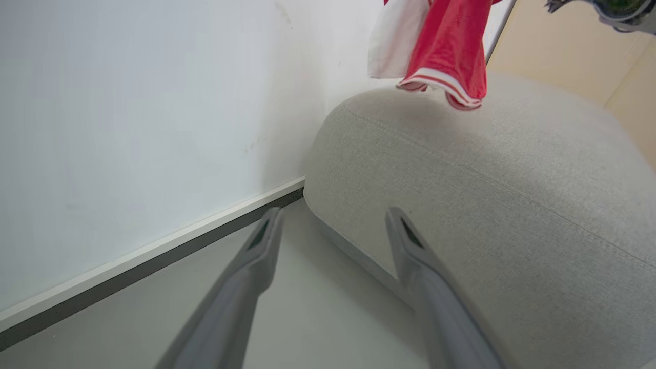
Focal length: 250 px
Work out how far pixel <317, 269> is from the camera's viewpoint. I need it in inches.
The depth is 21.7 in.

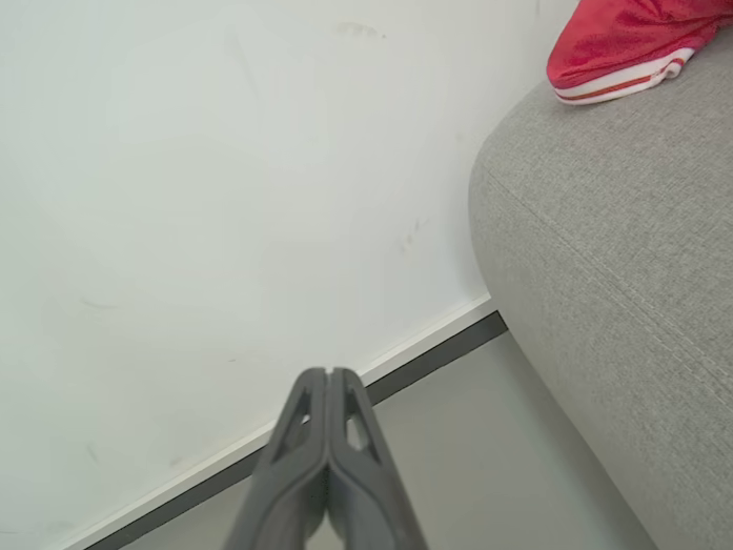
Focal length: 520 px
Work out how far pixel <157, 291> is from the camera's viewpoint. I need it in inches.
The depth is 24.3 in.

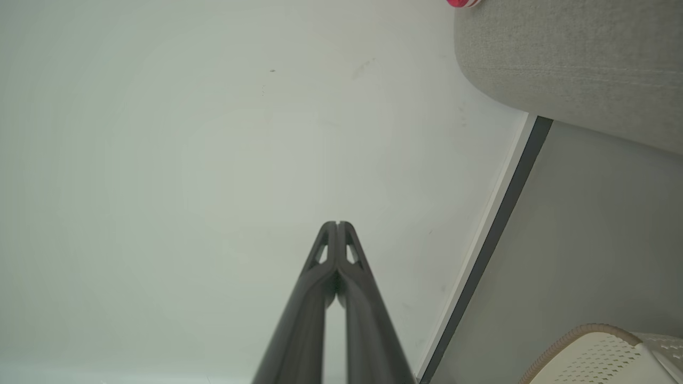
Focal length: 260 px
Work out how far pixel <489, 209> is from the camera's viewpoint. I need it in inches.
The depth is 25.2 in.

